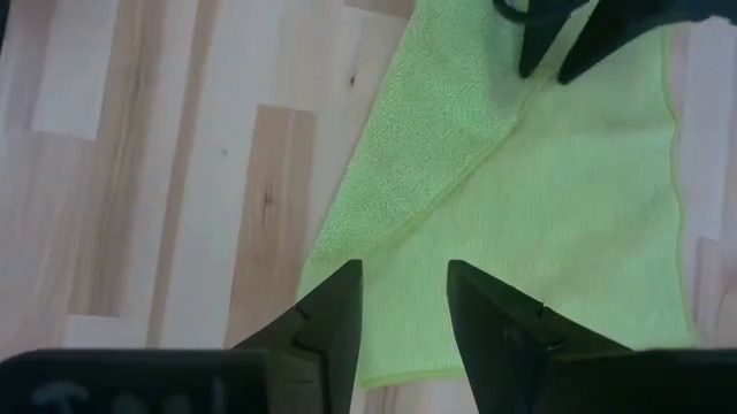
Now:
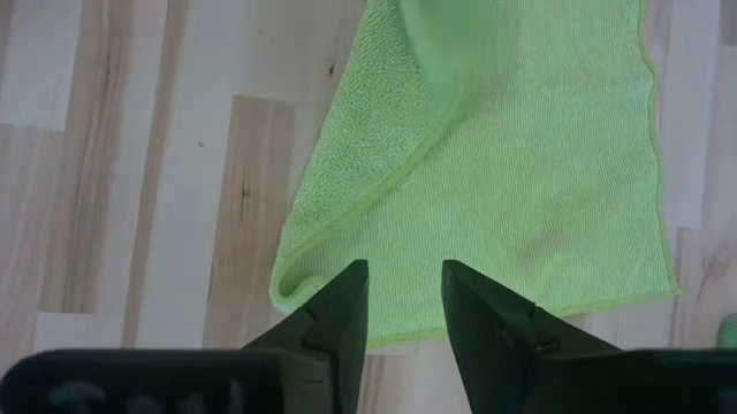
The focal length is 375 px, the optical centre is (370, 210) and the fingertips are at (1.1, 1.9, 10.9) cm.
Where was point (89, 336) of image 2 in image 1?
[114, 339]
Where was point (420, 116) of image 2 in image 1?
[445, 160]
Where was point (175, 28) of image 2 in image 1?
[202, 37]
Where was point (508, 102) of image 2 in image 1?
[531, 147]
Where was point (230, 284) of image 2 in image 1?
[251, 292]
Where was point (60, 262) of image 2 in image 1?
[89, 265]
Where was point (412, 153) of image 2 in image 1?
[435, 196]
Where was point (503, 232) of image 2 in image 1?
[521, 273]
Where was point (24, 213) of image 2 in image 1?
[56, 217]
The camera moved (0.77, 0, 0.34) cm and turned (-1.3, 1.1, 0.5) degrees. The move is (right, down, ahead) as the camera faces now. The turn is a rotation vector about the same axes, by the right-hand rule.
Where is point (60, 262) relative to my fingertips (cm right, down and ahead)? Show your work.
Same point in image 1: (89, 265)
Lens distortion: small
Without the rotation = (89, 265) rotated by (1.3, -1.1, -0.5) degrees = (79, 260)
Parallax in x = 79 - 60 = 19 px
Pixels from centre = 79 - 370 = -291 px
Depth = (focal length × move right - pixels from centre × move ahead) / parallax = (375 × 0.77 - (-291) × 0.34) / 19 = (288.75 - (-98.94)) / 19 = 387.69 / 19 = 20.4 cm
Right of the camera ≈ -17.1 cm
Down from the camera ≈ 2.9 cm
Offset = (right, down, depth) - fingertips = (-17.1, 2.9, 20.4) - (1.1, 1.9, 10.9) = (-18.2, 1.0, 9.5) cm
Between the fingers? no
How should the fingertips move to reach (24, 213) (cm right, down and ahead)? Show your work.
Same point in image 1: (56, 217)
Lens distortion: small
Without the rotation = (56, 217) rotated by (1.3, -1.1, -0.5) degrees = (44, 211)
Parallax in x = 44 - 24 = 20 px
Pixels from centre = 44 - 370 = -326 px
Depth = (focal length × move right - pixels from centre × move ahead) / parallax = (375 × 0.77 - (-326) × 0.34) / 20 = (288.75 - (-110.84)) / 20 = 399.59 / 20 = 20.0 cm
Right of the camera ≈ -18.7 cm
Down from the camera ≈ 0.2 cm
Offset = (right, down, depth) - fingertips = (-18.7, 0.2, 20.0) - (1.1, 1.9, 10.9) = (-19.8, -1.7, 9.1) cm
Between the fingers? no
